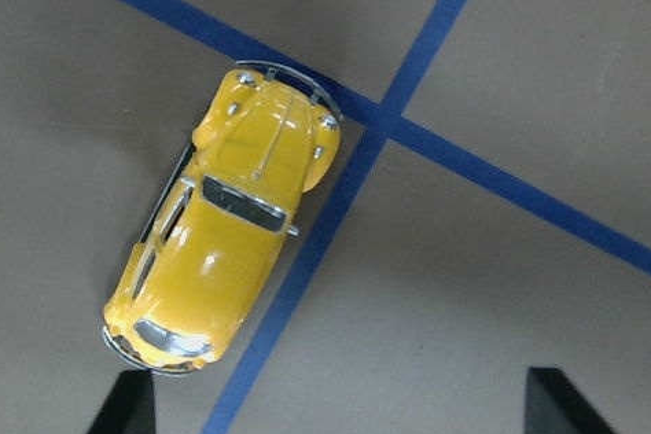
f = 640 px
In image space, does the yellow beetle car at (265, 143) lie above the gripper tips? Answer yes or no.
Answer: Yes
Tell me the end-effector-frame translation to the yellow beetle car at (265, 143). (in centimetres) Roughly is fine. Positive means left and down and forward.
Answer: 2, -6, 6
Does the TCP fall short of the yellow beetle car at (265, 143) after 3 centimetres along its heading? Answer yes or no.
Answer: Yes
